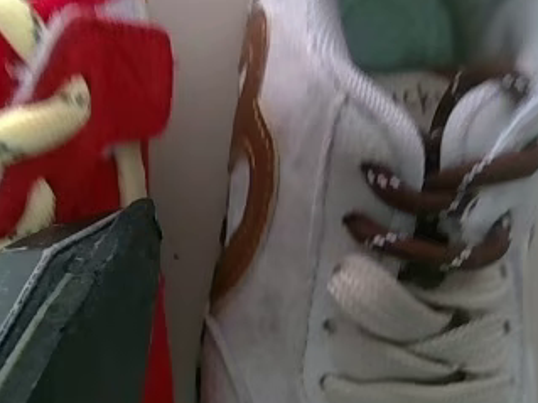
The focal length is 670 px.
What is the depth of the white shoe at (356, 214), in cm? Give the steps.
Physical size ≈ 6.1 cm
Edge pixels: (229, 205), (530, 228)
Size in pixels = √((530 − 229)² + (228 − 205)²) = 302 px
Depth = focal length × physical size / size in pixels = 670 × 6.1 / 302 = 13.5 cm
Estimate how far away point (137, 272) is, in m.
0.093
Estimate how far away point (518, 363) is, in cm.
13.2
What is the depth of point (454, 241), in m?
0.123
